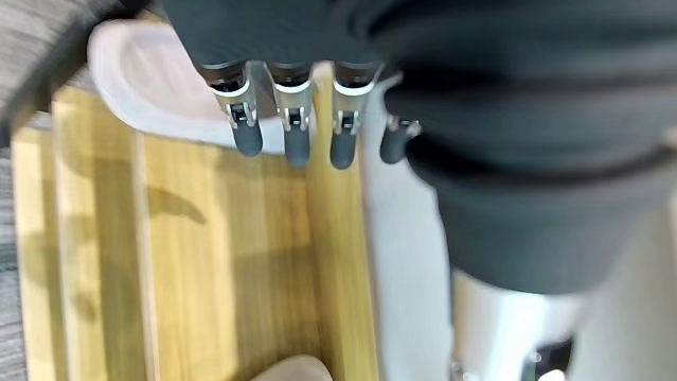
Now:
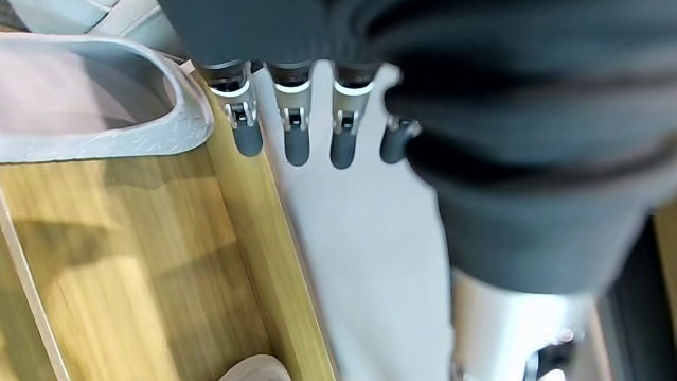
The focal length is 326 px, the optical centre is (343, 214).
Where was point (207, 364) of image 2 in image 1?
[262, 350]
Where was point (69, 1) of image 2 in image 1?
hidden
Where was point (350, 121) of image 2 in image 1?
on the gripper
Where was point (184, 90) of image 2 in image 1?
hidden
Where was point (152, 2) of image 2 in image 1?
hidden
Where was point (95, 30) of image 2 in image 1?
hidden
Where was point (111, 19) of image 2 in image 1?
hidden
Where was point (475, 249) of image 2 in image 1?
on the gripper
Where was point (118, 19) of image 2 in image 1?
hidden
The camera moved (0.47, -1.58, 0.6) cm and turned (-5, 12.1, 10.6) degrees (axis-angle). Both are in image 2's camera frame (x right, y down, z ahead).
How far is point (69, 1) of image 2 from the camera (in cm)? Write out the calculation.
Same point in image 1: hidden, so can't triangulate
Estimated depth ≈ 41.3 cm
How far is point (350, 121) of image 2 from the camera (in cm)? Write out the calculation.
Same point in image 1: it moves with the camera, so can't triangulate
Estimated depth ≈ 14.5 cm
